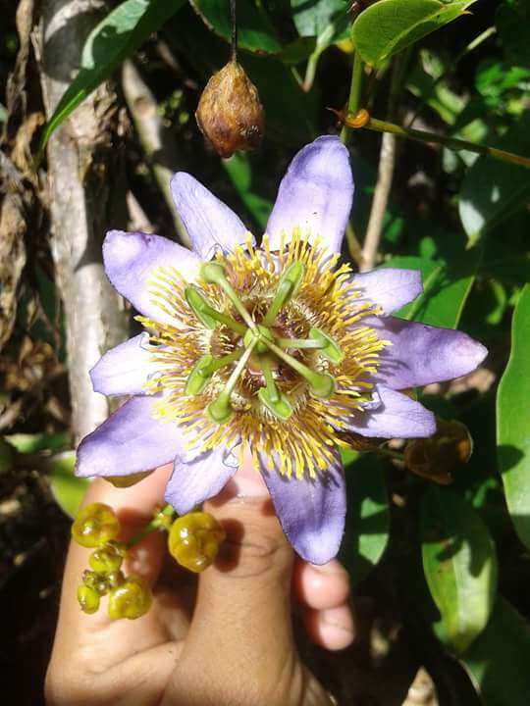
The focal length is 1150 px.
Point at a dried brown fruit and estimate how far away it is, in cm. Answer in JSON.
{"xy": [231, 111], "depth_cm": 23.5}
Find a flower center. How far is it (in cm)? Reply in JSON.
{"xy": [264, 353], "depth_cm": 24.5}
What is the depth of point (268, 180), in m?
0.344
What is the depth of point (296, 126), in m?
0.312
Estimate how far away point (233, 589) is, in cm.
26.5
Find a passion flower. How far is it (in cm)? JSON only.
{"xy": [265, 351], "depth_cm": 24.3}
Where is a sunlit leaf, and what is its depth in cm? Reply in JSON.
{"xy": [456, 566], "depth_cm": 28.9}
